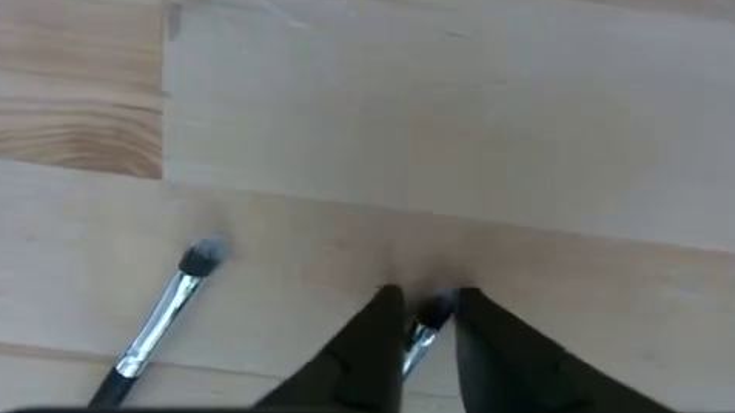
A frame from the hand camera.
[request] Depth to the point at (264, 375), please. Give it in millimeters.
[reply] 107 millimeters
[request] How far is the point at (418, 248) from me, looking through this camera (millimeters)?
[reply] 97 millimeters
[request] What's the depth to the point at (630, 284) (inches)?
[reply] 3.9 inches
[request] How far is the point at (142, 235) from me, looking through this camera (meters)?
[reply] 0.098 meters
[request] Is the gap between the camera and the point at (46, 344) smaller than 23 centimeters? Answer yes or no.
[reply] Yes
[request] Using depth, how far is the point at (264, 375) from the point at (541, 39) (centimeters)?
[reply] 8.6 centimeters
